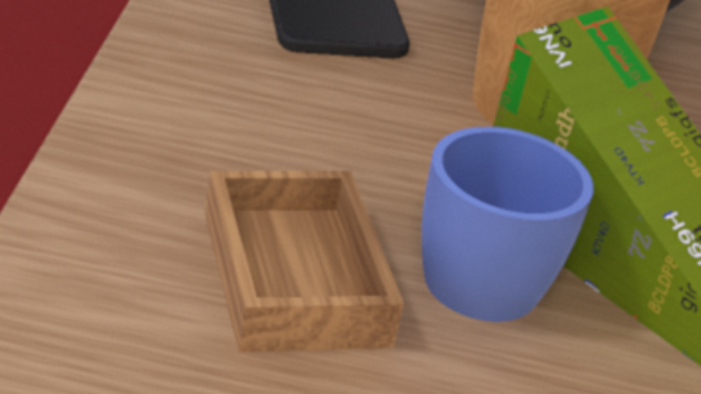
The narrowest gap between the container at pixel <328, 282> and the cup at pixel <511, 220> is 0.7 inches.
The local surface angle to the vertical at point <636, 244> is 0 degrees.
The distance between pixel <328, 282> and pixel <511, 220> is 3.2 inches.
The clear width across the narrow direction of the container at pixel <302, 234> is 2.0 inches.
